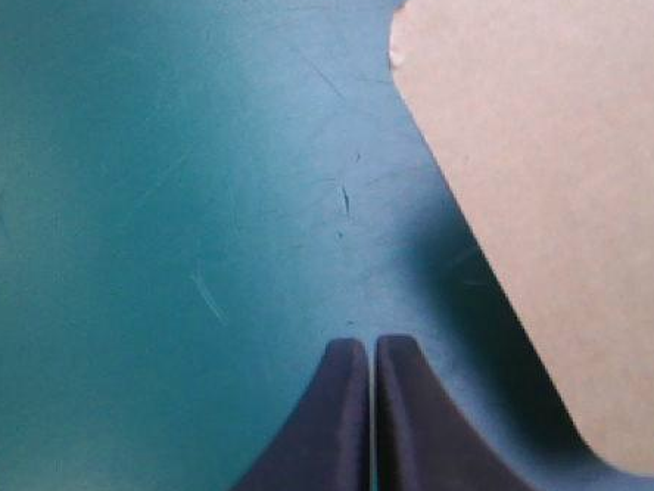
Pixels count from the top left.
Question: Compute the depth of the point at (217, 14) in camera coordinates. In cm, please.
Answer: 26.7 cm.

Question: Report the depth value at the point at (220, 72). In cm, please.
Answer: 25.9 cm.

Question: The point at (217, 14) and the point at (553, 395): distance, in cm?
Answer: 17.6 cm.

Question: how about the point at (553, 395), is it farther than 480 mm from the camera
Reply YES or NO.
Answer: NO.

